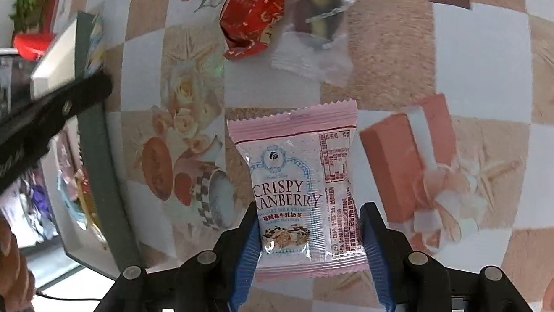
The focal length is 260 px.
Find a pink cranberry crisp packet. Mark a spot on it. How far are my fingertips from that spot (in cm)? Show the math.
Where the fingertips would meet: pixel (315, 213), depth ≈ 12.9 cm
Pink cranberry crisp packet: pixel (299, 187), depth ≈ 11.3 cm
Forward = object depth - fingertip depth = 11.3 - 12.9 = -1.6 cm
Right of the fingertips ≈ -0.7 cm
Down from the fingertips ≈ -1.7 cm
Total distance = √(forward² + right² + down²) = √((-1.6)² + (-0.7)² + (-1.7)²) = 2.4 cm
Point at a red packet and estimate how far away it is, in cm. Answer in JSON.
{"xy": [253, 19], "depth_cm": 12.7}
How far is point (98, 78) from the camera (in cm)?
17.1
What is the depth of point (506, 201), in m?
0.115
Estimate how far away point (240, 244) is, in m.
0.086
